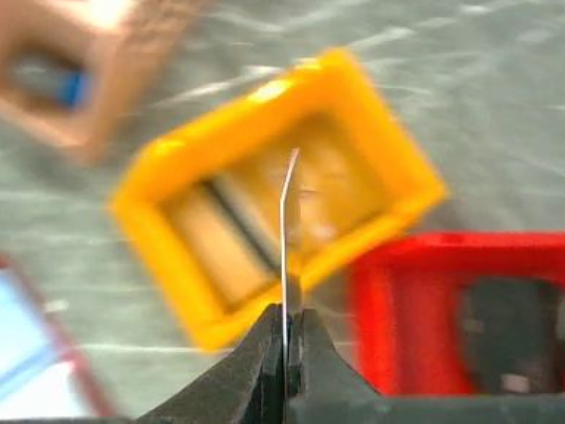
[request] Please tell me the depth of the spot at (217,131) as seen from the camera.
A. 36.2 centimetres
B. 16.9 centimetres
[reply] A. 36.2 centimetres
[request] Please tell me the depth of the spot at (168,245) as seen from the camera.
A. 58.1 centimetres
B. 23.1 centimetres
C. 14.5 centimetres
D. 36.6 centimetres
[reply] D. 36.6 centimetres
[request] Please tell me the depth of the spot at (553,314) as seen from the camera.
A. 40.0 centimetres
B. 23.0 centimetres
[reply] A. 40.0 centimetres
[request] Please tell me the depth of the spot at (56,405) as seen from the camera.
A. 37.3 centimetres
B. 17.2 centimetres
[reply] A. 37.3 centimetres
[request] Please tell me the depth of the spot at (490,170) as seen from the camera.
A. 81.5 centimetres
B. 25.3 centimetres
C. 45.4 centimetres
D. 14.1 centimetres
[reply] C. 45.4 centimetres
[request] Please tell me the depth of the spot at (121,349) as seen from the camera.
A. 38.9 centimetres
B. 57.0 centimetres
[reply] A. 38.9 centimetres
